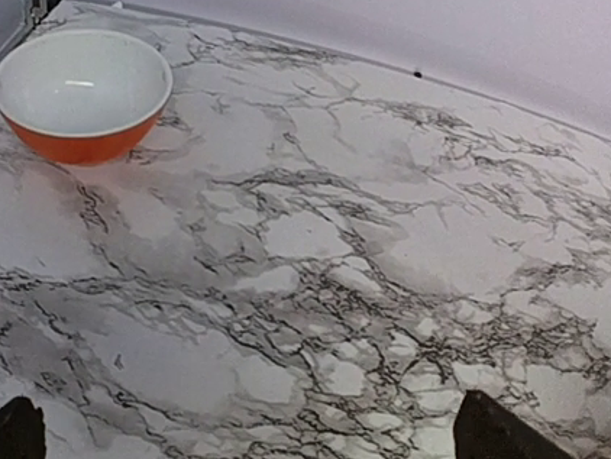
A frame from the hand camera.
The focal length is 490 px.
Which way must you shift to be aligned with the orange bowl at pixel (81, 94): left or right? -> Left
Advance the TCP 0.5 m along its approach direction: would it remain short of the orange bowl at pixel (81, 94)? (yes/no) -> No
